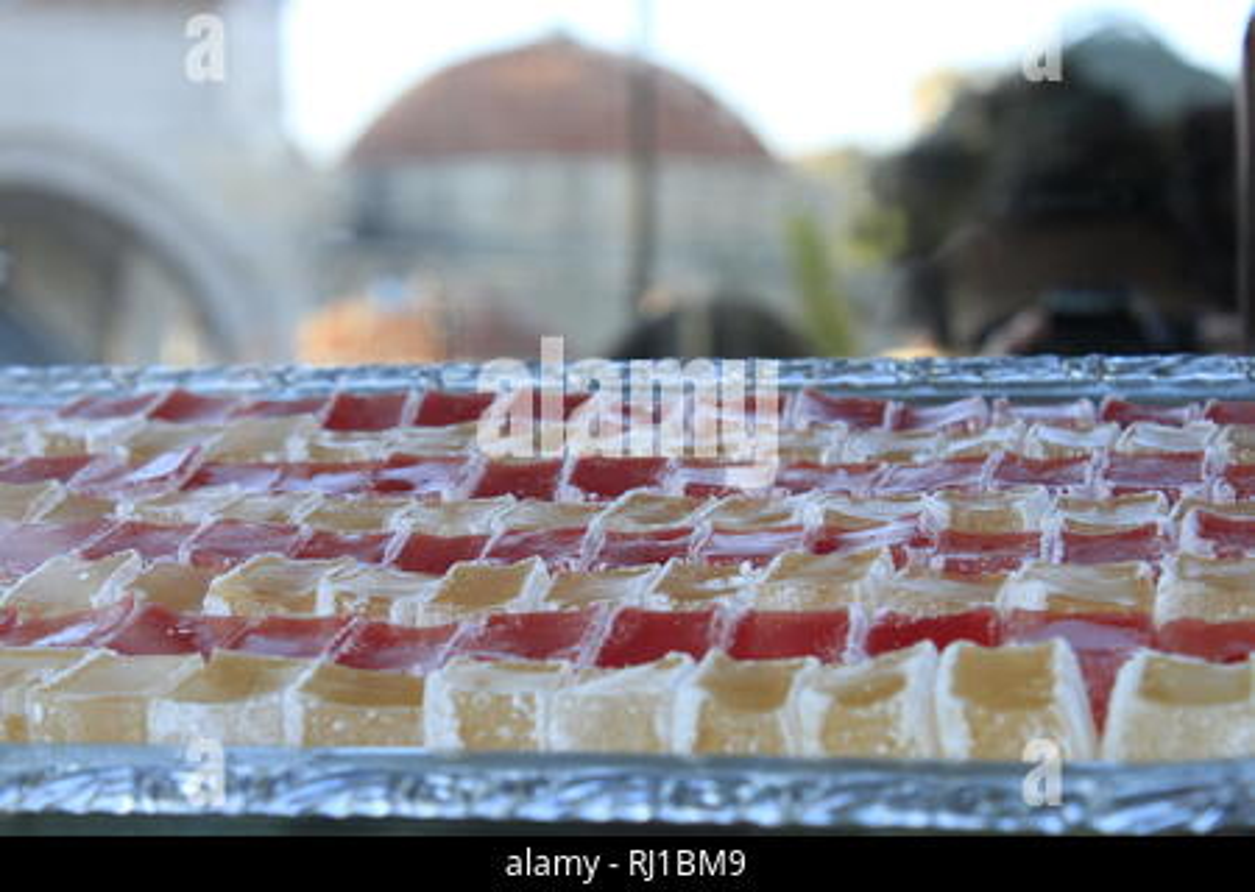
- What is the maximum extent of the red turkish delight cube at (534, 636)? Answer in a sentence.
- It comes to about 2.6 centimeters.
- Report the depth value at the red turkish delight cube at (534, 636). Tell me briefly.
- 51.5 centimeters or so.
